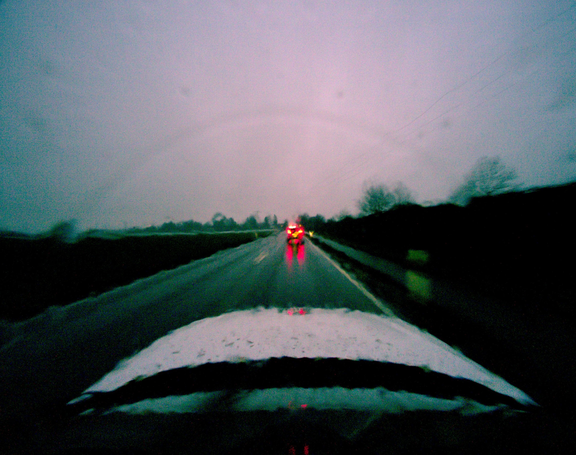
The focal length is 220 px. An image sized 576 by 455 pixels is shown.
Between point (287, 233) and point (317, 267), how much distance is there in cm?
1366

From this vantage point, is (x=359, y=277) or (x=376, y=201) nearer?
(x=359, y=277)

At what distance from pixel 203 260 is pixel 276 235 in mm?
10205

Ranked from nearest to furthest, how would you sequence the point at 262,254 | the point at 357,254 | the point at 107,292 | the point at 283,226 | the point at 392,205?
the point at 107,292, the point at 262,254, the point at 357,254, the point at 283,226, the point at 392,205

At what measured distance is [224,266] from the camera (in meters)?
8.87

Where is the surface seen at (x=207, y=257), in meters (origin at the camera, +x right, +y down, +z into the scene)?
(-5.02, 1.80, 12.74)

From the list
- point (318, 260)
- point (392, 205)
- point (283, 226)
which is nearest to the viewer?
point (318, 260)

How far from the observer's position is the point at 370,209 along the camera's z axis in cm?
2662

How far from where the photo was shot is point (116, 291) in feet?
20.2

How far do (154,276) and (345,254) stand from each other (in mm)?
9192

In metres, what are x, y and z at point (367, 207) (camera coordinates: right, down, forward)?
(9.46, -2.35, 27.21)

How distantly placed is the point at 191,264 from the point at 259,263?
3.53 metres

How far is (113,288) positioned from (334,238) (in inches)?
1101

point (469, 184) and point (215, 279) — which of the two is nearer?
point (215, 279)

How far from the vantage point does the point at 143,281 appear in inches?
286

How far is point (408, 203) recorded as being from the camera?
98.4 feet

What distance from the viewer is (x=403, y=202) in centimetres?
3118

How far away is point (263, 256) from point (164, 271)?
4665 mm

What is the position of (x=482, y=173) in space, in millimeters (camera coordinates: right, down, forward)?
(24407, -6628, 27582)

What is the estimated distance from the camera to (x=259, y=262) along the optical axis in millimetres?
9956

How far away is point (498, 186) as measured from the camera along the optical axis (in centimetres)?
2663

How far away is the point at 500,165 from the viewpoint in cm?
2626
